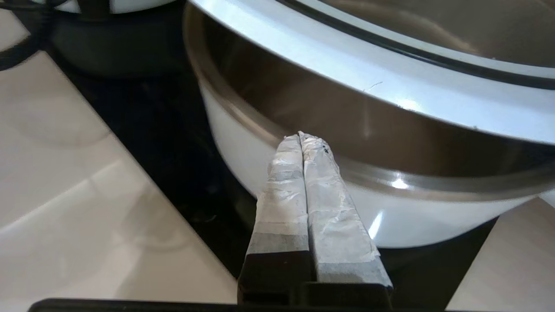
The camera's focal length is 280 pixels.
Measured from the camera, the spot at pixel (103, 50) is 348 millimetres away.
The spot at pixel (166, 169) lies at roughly 253 millimetres from the camera.
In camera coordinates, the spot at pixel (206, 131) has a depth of 281 millimetres.
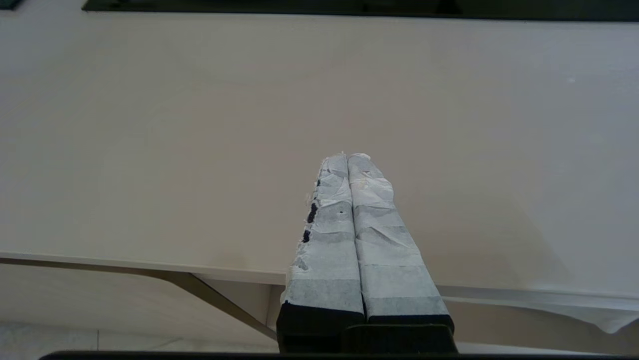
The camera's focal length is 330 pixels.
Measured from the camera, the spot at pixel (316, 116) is 286 millimetres away.
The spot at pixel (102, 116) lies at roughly 294 millimetres from the camera.
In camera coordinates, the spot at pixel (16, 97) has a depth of 309 millimetres.
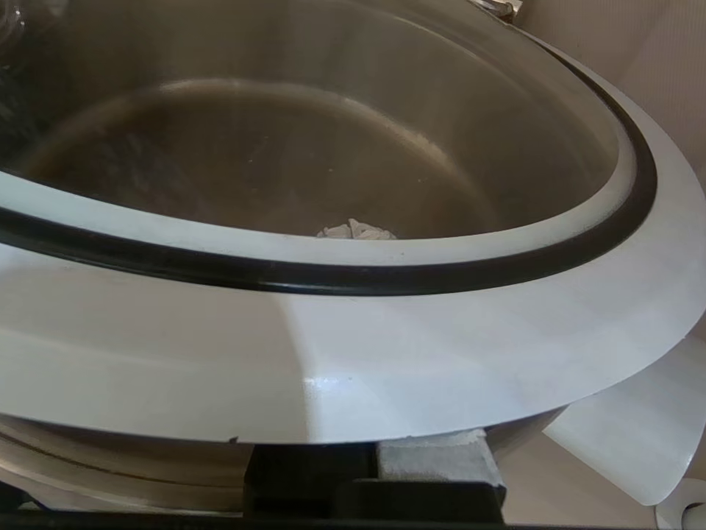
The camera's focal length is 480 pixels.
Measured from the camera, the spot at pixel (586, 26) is 312 millimetres away.
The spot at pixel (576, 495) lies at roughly 246 millimetres from the camera.
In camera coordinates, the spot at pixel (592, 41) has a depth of 316 millimetres.
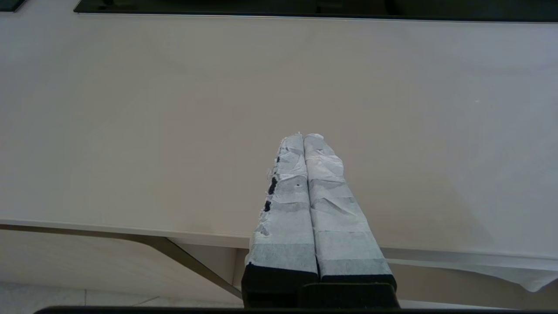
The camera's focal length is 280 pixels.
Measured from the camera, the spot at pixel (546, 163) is 244 millimetres away.
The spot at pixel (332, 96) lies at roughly 291 millimetres from the camera.
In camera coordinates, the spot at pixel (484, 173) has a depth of 242 millimetres.
